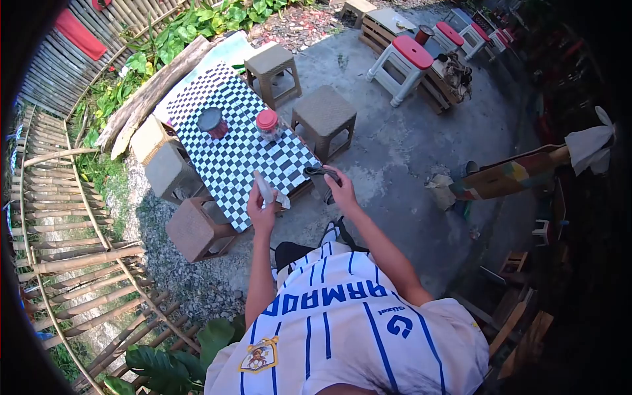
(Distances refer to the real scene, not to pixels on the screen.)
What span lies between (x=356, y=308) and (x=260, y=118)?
930 millimetres

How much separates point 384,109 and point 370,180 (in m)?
0.687

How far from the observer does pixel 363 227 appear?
51.8cm

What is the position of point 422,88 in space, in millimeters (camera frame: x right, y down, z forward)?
(1045, -1001, 1580)

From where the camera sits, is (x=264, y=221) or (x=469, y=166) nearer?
(x=264, y=221)

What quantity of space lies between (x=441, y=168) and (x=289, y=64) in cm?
159.3

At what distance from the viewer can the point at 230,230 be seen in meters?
1.096

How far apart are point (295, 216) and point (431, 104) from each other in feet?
5.539

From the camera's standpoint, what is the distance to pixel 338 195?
53.5cm

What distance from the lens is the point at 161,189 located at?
38.48 inches

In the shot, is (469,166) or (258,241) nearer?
(258,241)

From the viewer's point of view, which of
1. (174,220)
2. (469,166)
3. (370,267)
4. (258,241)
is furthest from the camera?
(469,166)

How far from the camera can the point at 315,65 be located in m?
1.651

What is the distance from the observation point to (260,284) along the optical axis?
0.448 meters

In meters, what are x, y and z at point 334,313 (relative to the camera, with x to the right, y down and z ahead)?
(0.030, 0.190, 0.272)

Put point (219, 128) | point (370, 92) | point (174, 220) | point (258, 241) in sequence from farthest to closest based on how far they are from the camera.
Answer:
point (370, 92) > point (219, 128) > point (174, 220) > point (258, 241)

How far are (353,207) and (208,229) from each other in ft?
2.680

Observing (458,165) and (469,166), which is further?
(458,165)

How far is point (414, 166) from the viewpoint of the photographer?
1.612m

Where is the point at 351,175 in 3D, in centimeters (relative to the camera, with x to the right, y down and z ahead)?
(28.7, -12.6, 154.7)

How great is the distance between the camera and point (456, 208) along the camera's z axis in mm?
1516

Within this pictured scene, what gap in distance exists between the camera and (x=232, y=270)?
1387 millimetres

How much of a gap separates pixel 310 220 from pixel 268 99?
0.941 m
